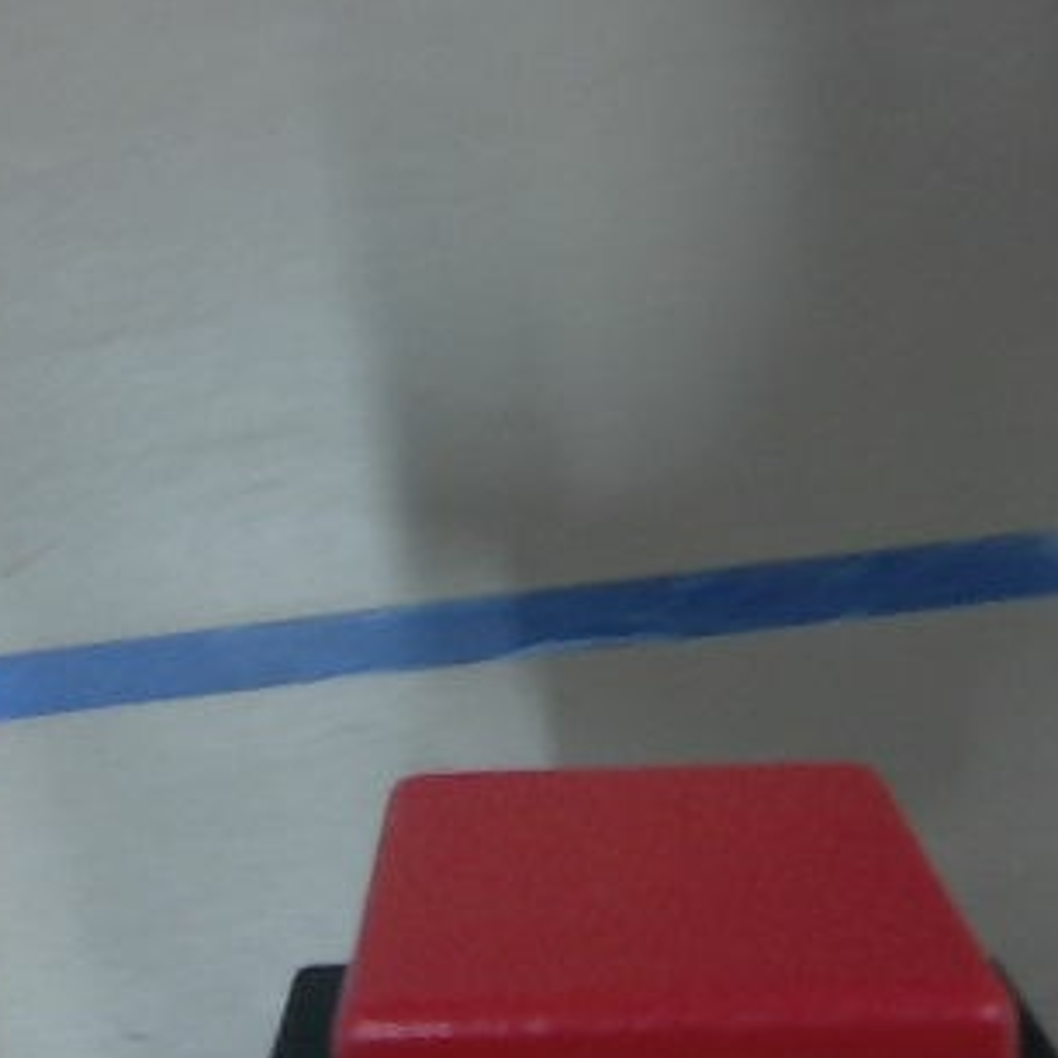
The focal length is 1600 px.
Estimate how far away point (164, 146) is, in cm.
22.5
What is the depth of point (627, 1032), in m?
0.126
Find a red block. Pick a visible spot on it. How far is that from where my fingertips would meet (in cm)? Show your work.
Where the fingertips would meet: at (641, 1048), depth: about 16.0 cm
Red block: at (682, 1021), depth: about 12.6 cm
Forward = object depth - fingertip depth = 12.6 - 16.0 = -3.4 cm
Right of the fingertips: about 0.1 cm
Down from the fingertips: about -1.4 cm
Total distance = sqrt(forward^2 + right^2 + down^2) = sqrt((-3.4)^2 + 0.1^2 + (-1.4)^2) = 3.7 cm
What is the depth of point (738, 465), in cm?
23.0
